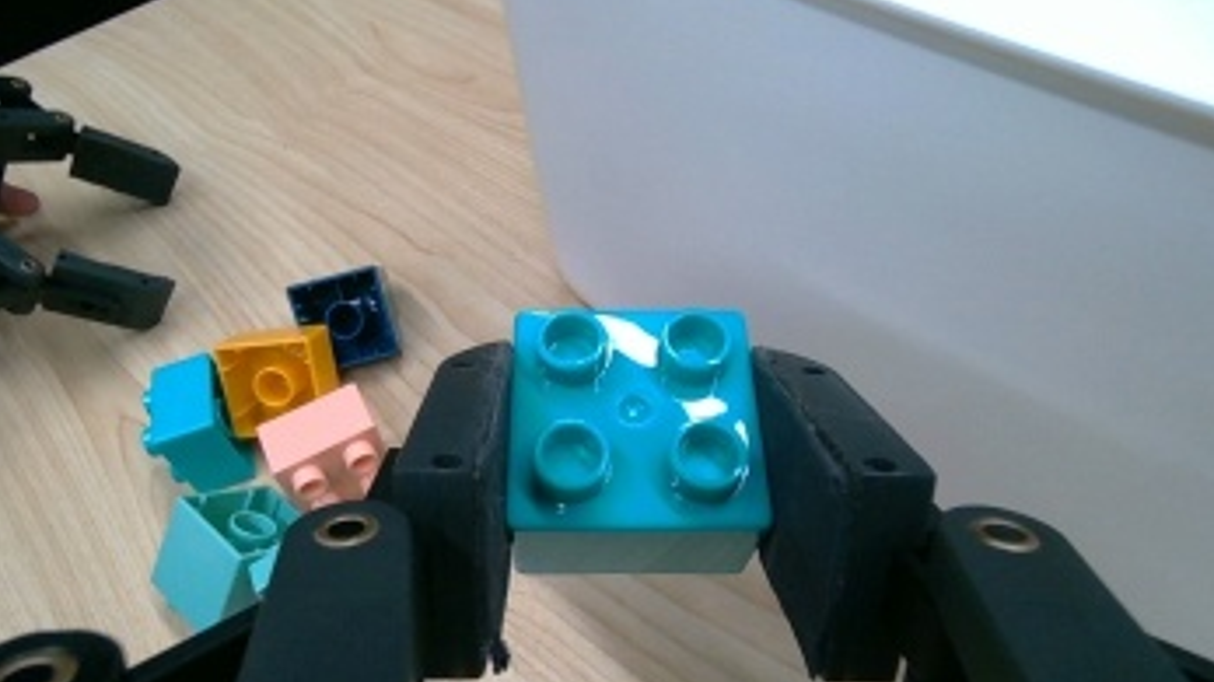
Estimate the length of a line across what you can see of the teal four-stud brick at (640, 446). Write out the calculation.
True span ≈ 3.9 cm
Edge pixels: (640, 309), (640, 571)
Span in the image = 571 - 309 = 262 px
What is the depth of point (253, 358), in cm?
24.7
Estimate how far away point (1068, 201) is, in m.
0.106
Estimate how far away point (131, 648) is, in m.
0.218
